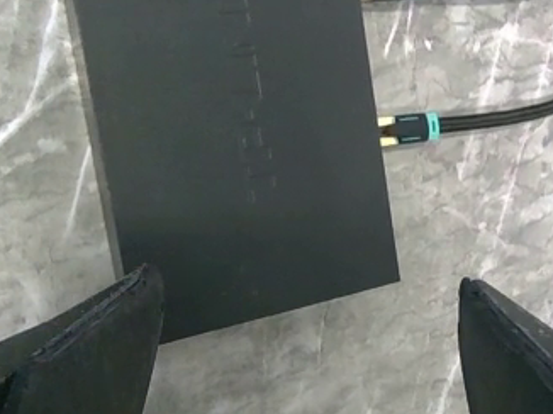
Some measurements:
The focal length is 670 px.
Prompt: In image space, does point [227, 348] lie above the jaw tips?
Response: No.

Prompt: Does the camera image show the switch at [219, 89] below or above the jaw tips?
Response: In the camera image, the switch at [219, 89] is above the jaw tips.

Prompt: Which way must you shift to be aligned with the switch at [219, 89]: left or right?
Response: It's left for the switch at [219, 89].

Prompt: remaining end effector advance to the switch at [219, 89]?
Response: The switch at [219, 89] is 3.4 inches ahead.

